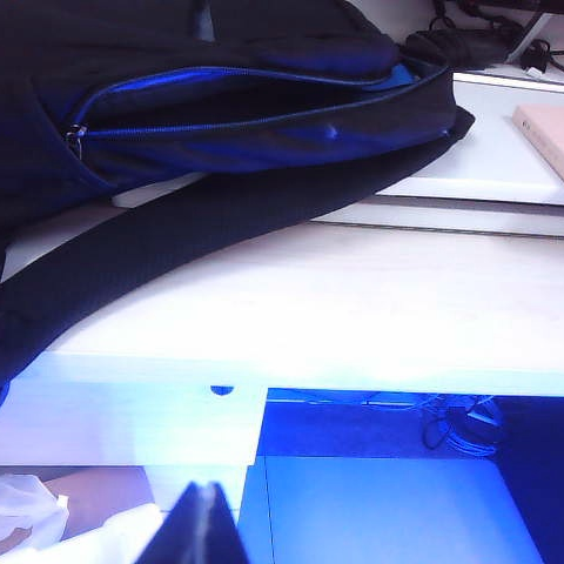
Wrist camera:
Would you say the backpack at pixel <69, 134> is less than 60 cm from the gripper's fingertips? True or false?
true
